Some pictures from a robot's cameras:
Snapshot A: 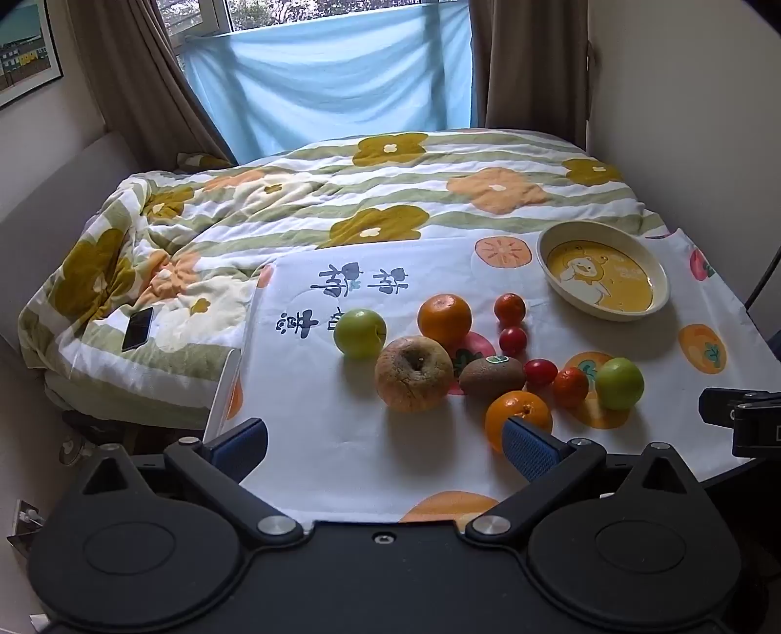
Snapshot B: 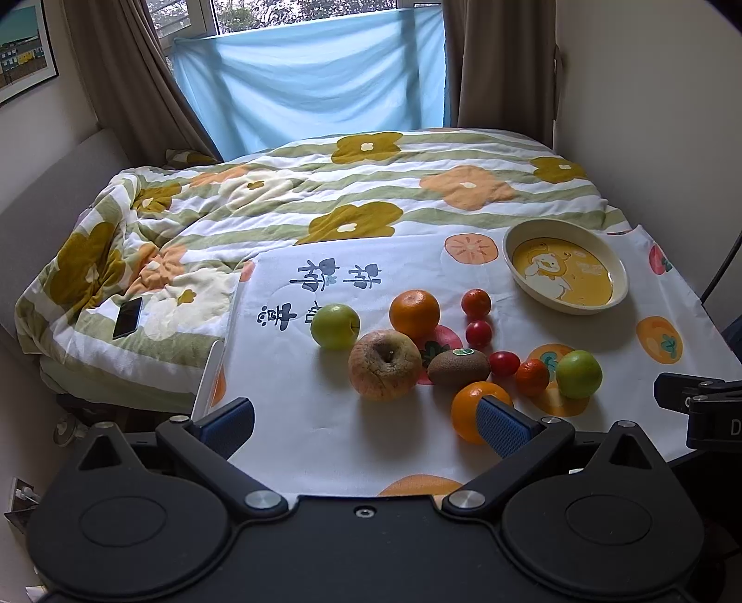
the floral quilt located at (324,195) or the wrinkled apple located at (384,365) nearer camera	wrinkled apple
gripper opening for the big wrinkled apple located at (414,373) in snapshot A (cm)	7.0
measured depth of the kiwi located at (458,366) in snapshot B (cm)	33.3
